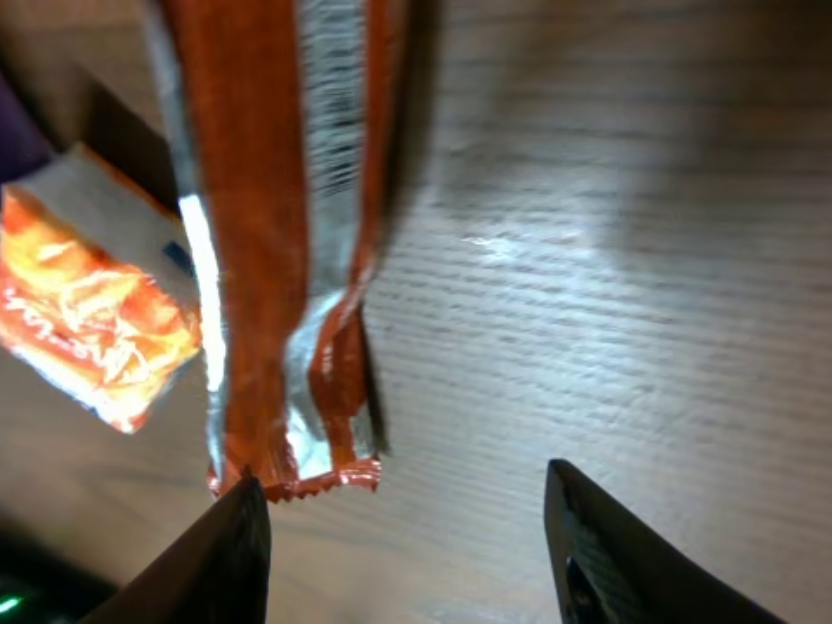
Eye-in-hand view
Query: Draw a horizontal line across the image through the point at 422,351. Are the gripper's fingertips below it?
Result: Yes.
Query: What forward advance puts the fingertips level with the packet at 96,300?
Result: It's 0.050 m.
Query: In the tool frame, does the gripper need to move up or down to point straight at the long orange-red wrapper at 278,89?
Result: The gripper should go up.
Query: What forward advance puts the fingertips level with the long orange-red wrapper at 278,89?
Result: It's 0.021 m.
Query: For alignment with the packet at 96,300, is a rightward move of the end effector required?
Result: No
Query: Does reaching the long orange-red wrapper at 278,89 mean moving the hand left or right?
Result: I'm going with left.
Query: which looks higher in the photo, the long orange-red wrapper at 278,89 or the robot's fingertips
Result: In the photo, the long orange-red wrapper at 278,89 appears higher than the robot's fingertips.
